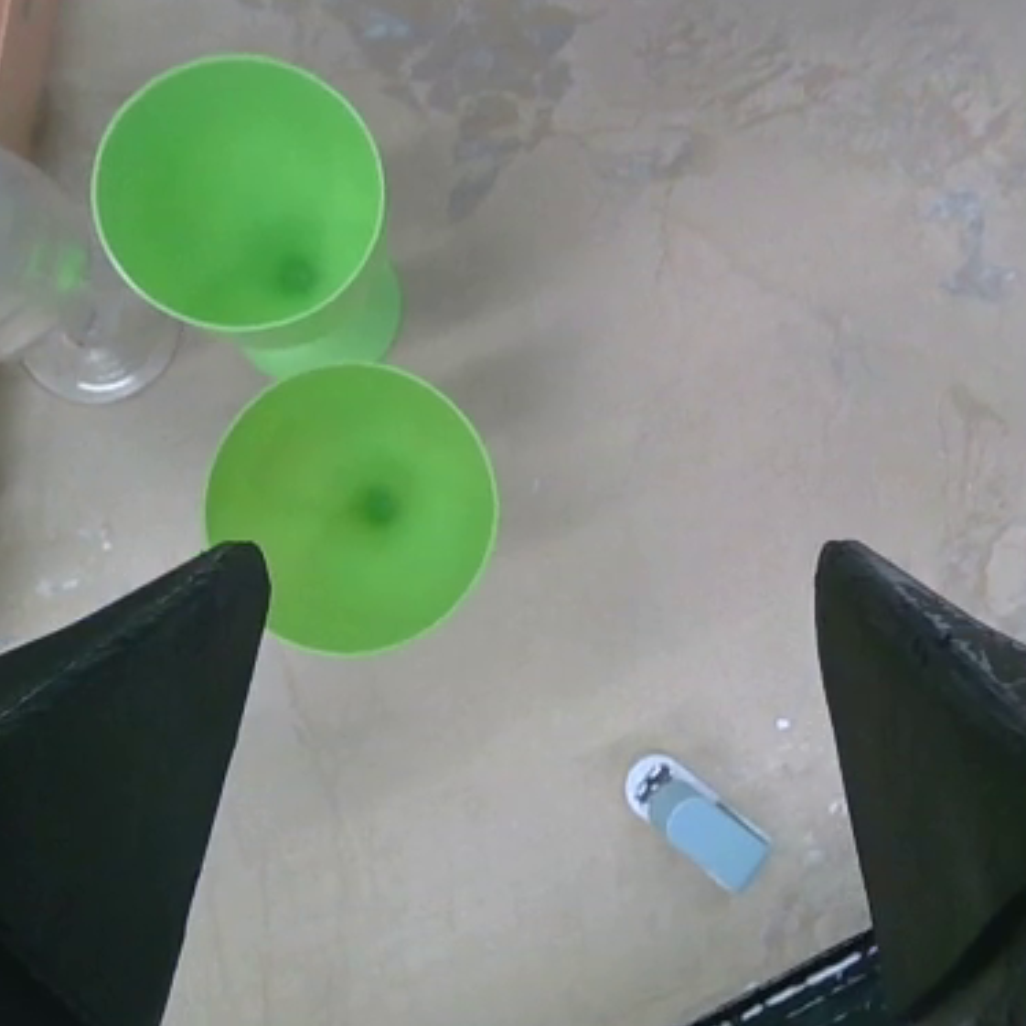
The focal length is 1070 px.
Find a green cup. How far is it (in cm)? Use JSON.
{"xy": [355, 473], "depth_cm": 38.4}
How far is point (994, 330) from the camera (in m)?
0.511
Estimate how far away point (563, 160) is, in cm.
49.4
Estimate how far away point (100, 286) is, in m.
0.460
